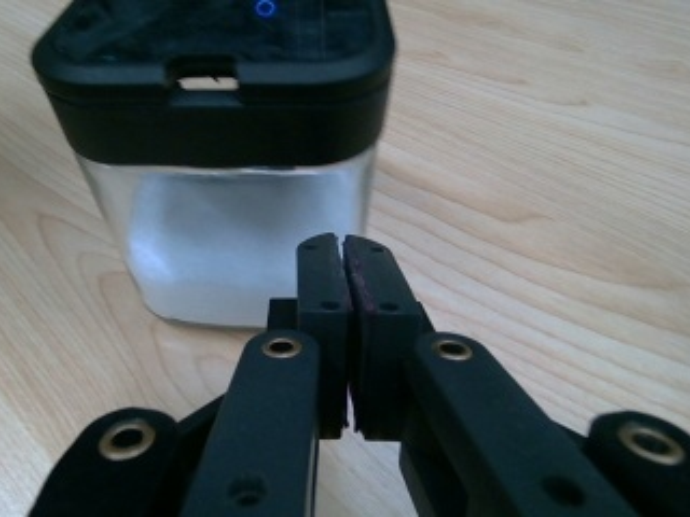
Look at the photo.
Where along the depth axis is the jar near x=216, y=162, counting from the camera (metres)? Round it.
Roughly 0.10 m

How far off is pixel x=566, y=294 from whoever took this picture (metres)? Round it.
Roughly 0.16 m

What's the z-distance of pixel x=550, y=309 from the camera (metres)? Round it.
Roughly 0.16 m

